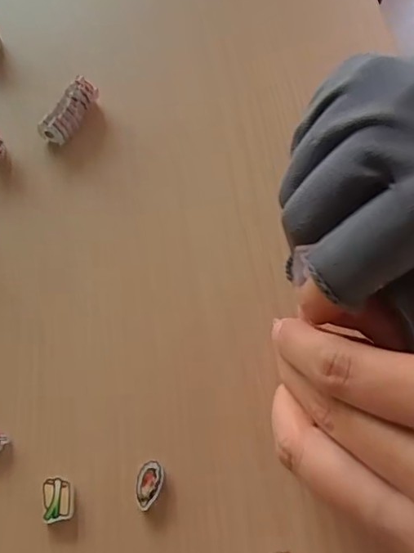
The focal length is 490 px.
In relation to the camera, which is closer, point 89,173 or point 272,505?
point 272,505

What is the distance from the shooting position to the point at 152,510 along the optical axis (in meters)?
0.185

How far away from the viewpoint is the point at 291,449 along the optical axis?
6.02 inches

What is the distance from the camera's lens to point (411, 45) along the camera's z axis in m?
1.258

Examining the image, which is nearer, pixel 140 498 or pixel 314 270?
pixel 314 270

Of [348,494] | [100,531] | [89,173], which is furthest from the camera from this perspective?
[89,173]

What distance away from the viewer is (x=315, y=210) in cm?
15.1

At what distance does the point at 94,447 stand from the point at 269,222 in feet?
0.395

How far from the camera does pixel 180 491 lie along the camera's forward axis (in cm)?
18.7

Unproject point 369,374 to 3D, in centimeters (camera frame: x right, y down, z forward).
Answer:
(4.4, 2.6, 13.6)

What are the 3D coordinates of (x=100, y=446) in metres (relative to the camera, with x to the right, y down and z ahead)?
(-0.040, 0.063, 0.192)

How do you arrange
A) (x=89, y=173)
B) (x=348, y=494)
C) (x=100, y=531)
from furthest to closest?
1. (x=89, y=173)
2. (x=100, y=531)
3. (x=348, y=494)

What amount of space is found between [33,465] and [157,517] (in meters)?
0.049

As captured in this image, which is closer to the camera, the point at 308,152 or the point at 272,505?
the point at 308,152

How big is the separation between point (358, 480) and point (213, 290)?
99mm

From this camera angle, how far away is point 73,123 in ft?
0.807

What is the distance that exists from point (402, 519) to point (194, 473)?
0.262 feet

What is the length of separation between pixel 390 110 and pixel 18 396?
0.558ft

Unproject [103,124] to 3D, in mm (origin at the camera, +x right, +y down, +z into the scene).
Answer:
(-54, -79, 251)

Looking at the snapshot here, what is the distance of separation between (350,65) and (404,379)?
101 mm

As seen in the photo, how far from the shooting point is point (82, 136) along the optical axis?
0.810ft

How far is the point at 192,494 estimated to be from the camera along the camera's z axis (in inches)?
7.33

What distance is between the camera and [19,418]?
19.6cm
